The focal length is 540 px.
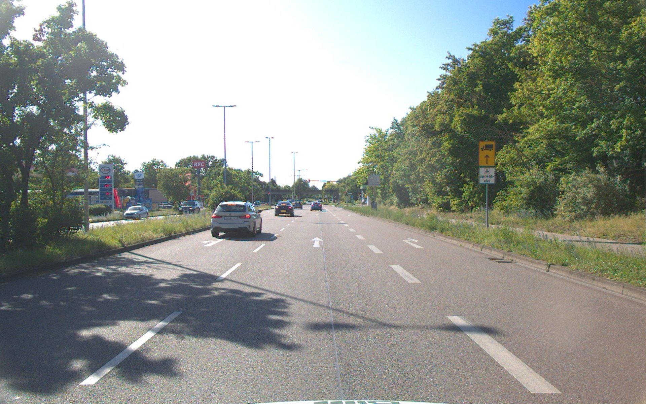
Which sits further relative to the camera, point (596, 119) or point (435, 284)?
point (596, 119)

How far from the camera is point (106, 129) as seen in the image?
624 inches

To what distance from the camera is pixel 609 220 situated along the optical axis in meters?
19.8

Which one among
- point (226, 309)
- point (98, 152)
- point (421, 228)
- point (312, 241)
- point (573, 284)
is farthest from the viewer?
point (421, 228)

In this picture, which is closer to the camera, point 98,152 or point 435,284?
point 435,284

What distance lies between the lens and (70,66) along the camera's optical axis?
1386cm

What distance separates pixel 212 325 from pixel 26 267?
6.47 m

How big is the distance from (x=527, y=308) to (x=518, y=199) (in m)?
20.2

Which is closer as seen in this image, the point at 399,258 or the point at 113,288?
the point at 113,288

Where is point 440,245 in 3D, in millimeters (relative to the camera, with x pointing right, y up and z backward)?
(3989, -1577, -19239)

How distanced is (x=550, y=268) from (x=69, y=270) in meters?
10.9

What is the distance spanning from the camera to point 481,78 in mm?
39071

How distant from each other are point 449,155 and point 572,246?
25.1 meters

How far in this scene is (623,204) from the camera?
842 inches

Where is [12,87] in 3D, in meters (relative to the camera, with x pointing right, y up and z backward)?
(-8.00, 2.69, -13.74)

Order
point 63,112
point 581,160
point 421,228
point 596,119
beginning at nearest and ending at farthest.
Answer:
point 63,112 → point 596,119 → point 581,160 → point 421,228

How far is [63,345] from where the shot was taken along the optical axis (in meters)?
5.95

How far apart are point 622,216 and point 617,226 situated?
6.93ft

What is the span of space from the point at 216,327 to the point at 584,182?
63.8 feet

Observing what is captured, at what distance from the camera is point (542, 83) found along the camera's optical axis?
88.4 feet

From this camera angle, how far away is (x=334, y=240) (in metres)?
21.7

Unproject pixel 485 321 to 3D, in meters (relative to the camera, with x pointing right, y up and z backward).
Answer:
(2.06, -1.53, -7.15)

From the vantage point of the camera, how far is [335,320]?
718 cm
